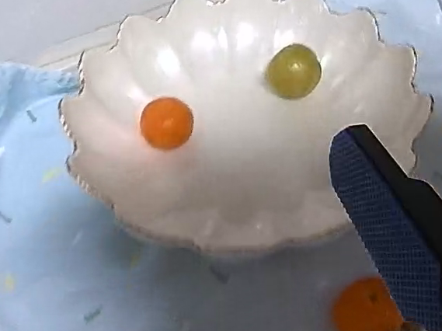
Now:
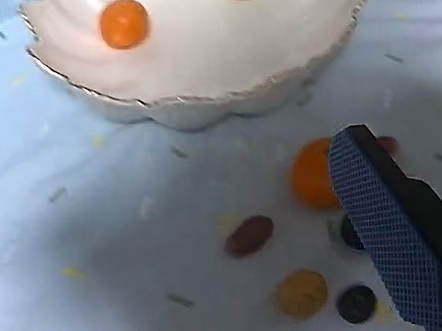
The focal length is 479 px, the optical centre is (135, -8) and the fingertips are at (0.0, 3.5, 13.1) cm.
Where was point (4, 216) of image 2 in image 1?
[35, 329]
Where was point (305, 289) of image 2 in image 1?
out of view
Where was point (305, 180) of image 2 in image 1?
[346, 316]
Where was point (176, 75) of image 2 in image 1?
[219, 185]
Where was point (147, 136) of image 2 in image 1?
[187, 255]
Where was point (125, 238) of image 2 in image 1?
out of view
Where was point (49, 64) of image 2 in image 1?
[87, 176]
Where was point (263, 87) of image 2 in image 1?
[309, 208]
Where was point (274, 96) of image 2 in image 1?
[320, 220]
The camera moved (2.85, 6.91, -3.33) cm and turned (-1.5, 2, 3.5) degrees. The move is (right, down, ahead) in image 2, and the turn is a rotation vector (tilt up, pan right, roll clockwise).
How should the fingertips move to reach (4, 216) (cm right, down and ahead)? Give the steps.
Same point in image 1: (35, 329)
Lens distortion: too large to triangulate
Depth ≈ 29.3 cm
Right of the camera ≈ -9.0 cm
Down from the camera ≈ 15.3 cm
From the fingertips = (right, down, depth) − fingertips = (-9.0, 15.3, 29.3) − (0.0, 3.5, 13.1) = (-9.0, 11.8, 16.2) cm
If I closed now, would that point be between the fingertips? no
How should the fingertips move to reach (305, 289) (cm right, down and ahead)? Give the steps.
Same point in image 1: out of view, so can't triangulate
Depth ≈ 20.3 cm
Right of the camera ≈ 8.8 cm
Down from the camera ≈ 15.4 cm
From the fingertips = (right, down, depth) − fingertips = (8.8, 15.4, 20.3) − (0.0, 3.5, 13.1) = (8.8, 11.9, 7.2) cm
If I closed now, would that point be between the fingertips? no
